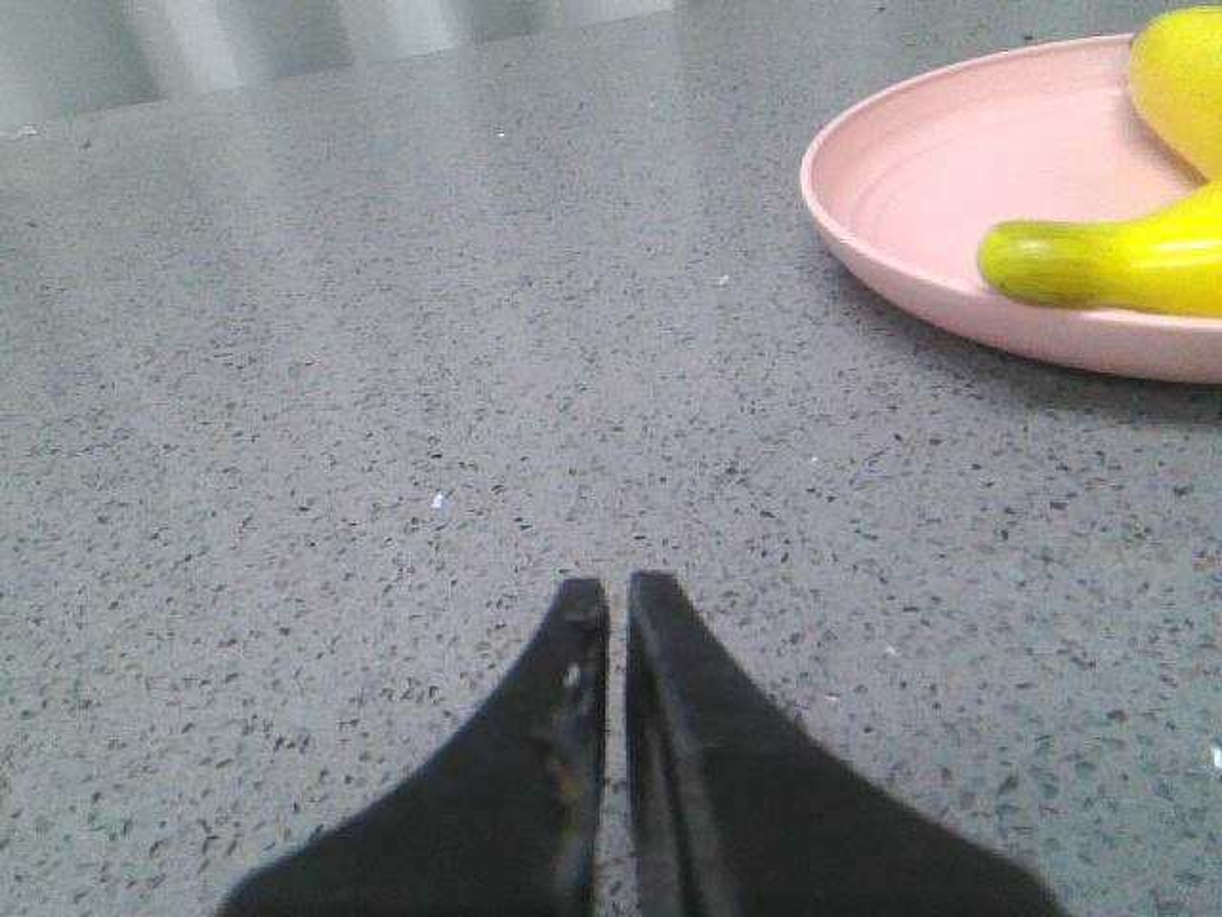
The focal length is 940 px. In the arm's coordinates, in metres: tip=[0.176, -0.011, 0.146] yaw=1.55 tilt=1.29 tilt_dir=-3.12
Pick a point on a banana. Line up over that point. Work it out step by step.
Banana: at (1108, 260)
Where the gripper would land: (635, 869)
Gap right in the picture ≈ 0.099 m
Gap up in the picture ≈ 0.095 m
Picture right, in the arm's axes = (cos(yaw), sin(yaw)) = (cos(1.55), sin(1.55)) = (0.021, 1.000)
Picture up, in the arm's axes = (-sin(yaw), cos(yaw)) = (-1.000, 0.021)
Move = gap right × picture right + gap up × picture up = 0.099 × (0.021, 1.000) + 0.095 × (-1.000, 0.021) = (-0.093, 0.101) m
Target = tip + move = (0.176, -0.011) + (-0.093, 0.101) = (0.083, 0.090) m
Distance to move = √((-0.093)² + 0.101²) = 0.137 m
Lined up before the move (within 0.02 m)? 0.137 ≥ 0.02, so no
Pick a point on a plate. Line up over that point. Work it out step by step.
Plate: at (900, 209)
Where the gripper would land: (635, 869)
Gap right in the picture ≈ 0.091 m
Gap up in the picture ≈ 0.211 m
Picture right, in the arm's axes = (cos(yaw), sin(yaw)) = (cos(1.55), sin(1.55)) = (0.021, 1.000)
Picture up, in the arm's axes = (-sin(yaw), cos(yaw)) = (-1.000, 0.021)
Move = gap right × picture right + gap up × picture up = 0.091 × (0.021, 1.000) + 0.211 × (-1.000, 0.021) = (-0.209, 0.095) m
Target = tip + move = (0.176, -0.011) + (-0.209, 0.095) = (-0.033, 0.084) m
Distance to move = √((-0.209)² + 0.095²) = 0.230 m
Lined up before the move (within 0.02 m)? 0.230 ≥ 0.02, so no
